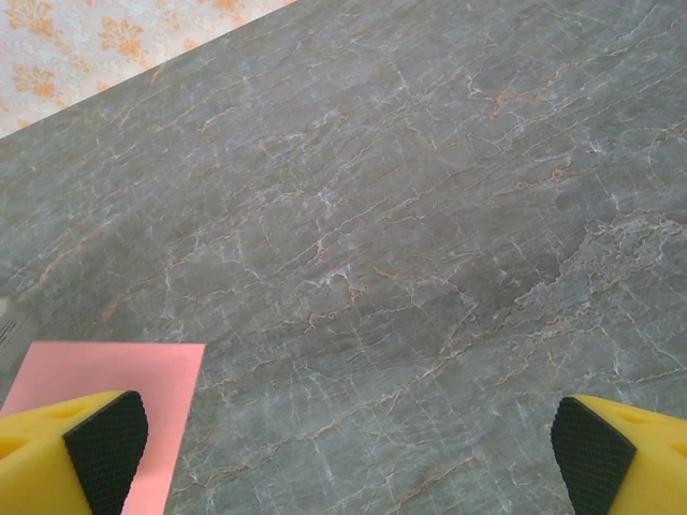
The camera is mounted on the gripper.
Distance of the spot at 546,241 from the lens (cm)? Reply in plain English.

I'd estimate 25.0 cm.

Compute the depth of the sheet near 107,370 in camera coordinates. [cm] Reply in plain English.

Its depth is about 32.1 cm.

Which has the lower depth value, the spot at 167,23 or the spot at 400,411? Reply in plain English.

The spot at 400,411 is nearer.

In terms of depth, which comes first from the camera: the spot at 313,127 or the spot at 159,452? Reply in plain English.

Looks like the spot at 159,452.

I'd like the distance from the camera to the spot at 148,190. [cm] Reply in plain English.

Close to 41.2 cm.

